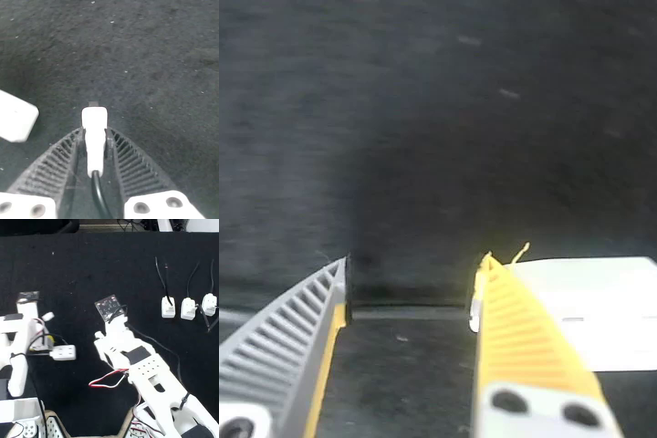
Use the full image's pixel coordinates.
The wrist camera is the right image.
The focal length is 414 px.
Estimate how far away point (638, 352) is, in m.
0.117
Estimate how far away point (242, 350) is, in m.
0.089
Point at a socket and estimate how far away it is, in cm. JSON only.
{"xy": [601, 311], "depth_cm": 11.0}
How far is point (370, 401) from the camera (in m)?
0.149
